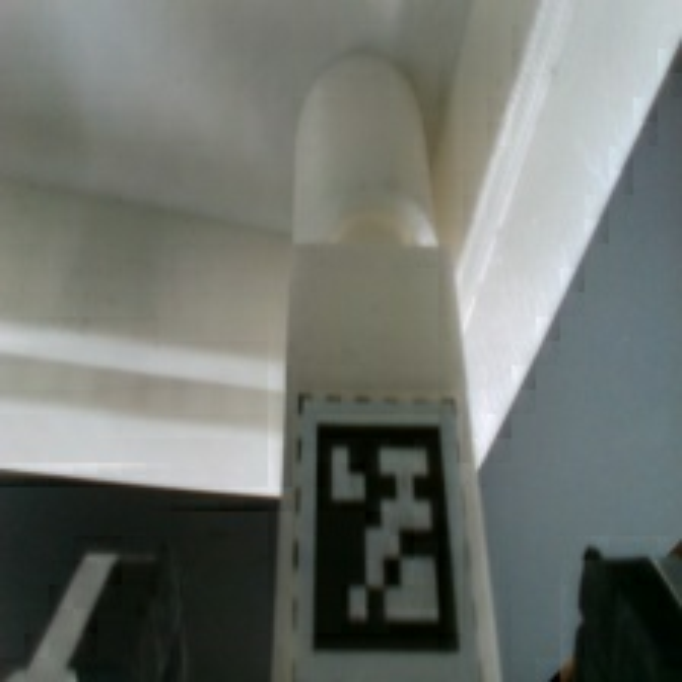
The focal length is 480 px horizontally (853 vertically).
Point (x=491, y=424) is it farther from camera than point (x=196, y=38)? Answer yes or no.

Yes.

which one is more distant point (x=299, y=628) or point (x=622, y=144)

That's point (x=622, y=144).

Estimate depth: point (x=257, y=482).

Around 5.7 inches.

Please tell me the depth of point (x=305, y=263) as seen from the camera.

It's roughly 3.7 inches from the lens.

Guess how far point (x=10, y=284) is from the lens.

4.6 inches, roughly.

